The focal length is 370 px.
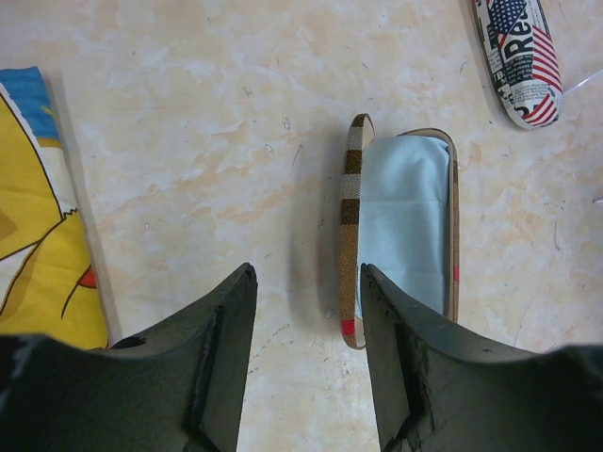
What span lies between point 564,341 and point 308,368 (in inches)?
9.48

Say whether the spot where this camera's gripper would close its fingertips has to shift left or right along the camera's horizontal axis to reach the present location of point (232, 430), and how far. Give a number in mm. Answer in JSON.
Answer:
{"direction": "left", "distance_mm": 22}

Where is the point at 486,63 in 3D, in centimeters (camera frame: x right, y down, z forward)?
(17.4, -15.7, 35.2)

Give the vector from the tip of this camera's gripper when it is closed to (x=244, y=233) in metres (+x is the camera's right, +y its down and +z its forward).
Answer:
(-0.045, -0.015, 0.112)

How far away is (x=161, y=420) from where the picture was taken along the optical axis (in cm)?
6.1

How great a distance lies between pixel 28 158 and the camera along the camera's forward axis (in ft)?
0.69

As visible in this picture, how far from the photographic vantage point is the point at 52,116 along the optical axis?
0.737ft

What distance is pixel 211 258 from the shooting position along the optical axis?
25.2 cm

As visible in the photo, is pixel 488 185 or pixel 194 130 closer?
pixel 194 130

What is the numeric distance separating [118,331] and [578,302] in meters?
0.39

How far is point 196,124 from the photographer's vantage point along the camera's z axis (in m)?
0.26

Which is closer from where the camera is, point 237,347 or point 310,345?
point 237,347

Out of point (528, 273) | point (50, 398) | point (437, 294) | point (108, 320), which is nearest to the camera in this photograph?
point (50, 398)

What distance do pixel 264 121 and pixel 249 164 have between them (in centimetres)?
3.6

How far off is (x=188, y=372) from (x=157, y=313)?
188 mm

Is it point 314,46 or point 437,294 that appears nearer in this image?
point 437,294

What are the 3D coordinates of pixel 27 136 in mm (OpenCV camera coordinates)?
(-163, -53, 213)

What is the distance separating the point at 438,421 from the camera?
0.06 meters

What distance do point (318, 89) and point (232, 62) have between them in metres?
0.07

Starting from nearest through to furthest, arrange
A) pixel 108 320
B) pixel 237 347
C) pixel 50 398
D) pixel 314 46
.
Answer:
pixel 50 398 < pixel 237 347 < pixel 108 320 < pixel 314 46

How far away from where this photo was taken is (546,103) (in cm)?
31.9

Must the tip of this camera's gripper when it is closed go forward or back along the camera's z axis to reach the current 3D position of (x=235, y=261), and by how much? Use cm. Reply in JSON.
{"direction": "forward", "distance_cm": 10.7}

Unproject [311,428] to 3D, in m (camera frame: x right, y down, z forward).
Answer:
(0.004, 0.141, 0.254)

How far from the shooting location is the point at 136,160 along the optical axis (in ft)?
0.81

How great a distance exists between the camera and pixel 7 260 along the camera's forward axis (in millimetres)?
201

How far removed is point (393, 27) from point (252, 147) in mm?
176

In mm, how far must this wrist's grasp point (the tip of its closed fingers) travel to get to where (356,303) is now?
81
